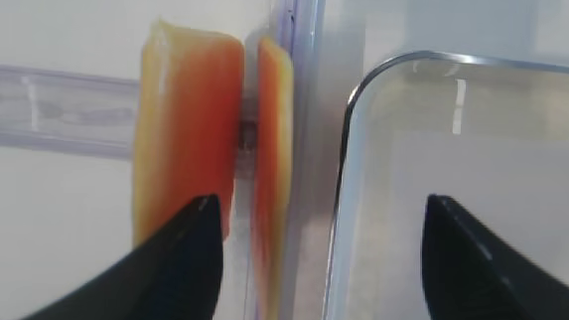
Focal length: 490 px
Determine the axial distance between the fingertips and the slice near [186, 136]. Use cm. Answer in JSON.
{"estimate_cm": 1.4}

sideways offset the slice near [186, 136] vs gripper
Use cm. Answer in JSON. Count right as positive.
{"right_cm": -3.6}

